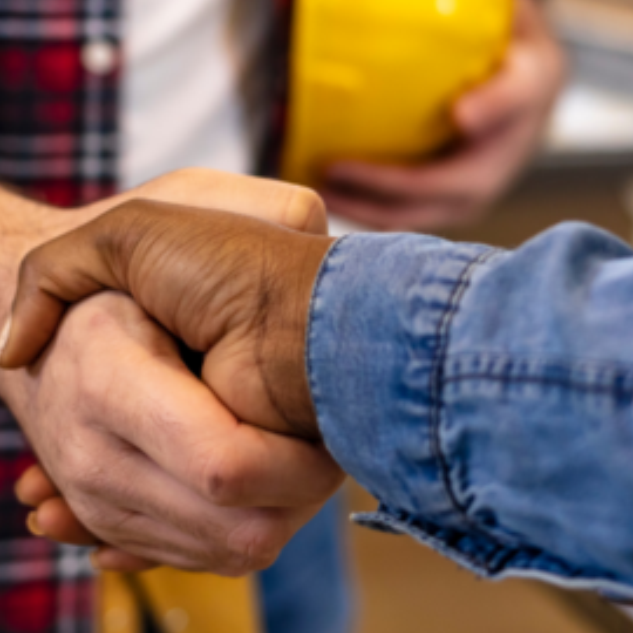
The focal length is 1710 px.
Report the depth value at the blue denim cuff @ (388, 362). In cm, please.
Answer: Looks like 56.4 centimetres.
